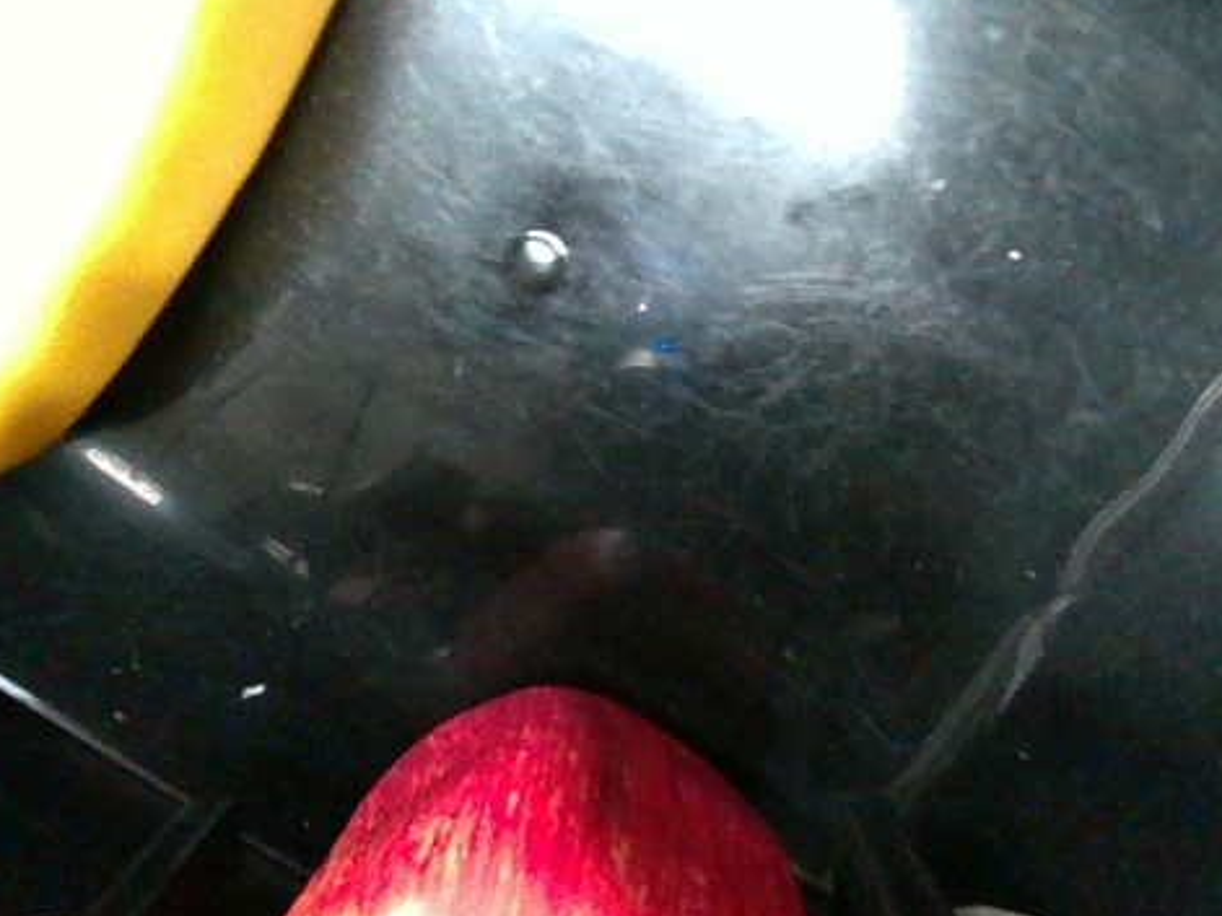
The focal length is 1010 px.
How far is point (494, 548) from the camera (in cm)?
15.9
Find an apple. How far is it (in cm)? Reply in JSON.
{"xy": [551, 883], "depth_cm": 11.0}
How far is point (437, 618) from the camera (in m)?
0.162
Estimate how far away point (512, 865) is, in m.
0.112
